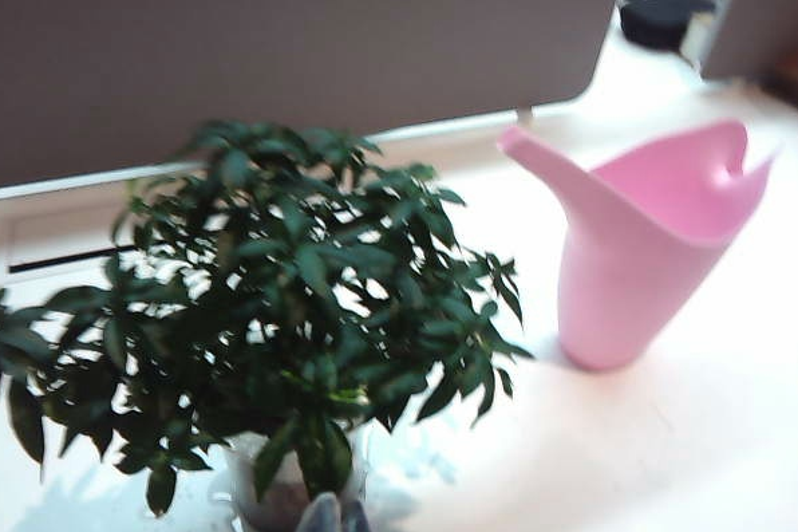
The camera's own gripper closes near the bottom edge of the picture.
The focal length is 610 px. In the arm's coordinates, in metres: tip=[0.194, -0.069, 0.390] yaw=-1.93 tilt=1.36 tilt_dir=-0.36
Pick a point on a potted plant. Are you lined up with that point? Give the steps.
Potted plant: at (281, 316)
Going straight down, the gripper lands: below the image
Error right in the image ≈ -0.036 m
Error up in the image ≈ 0.115 m
Image right, in the arm's axes = (cos(yaw), sin(yaw)) = (cos(-1.93), sin(-1.93)) = (-0.352, -0.936)
Image up, in the arm's axes = (-sin(yaw), cos(yaw)) = (0.936, -0.352)
Move = error right * image right + error up * image up = -0.036 * (-0.352, -0.936) + 0.115 * (0.936, -0.352) = (0.120, -0.007) m
New position = tip + move = (0.194, -0.069) + (0.120, -0.007) = (0.314, -0.076) m
Distance to move = sqrt(0.120^2 + (-0.007)^2) = 0.120 m
Lined up (within 0.02 m)? 0.120 >= 0.02, so no
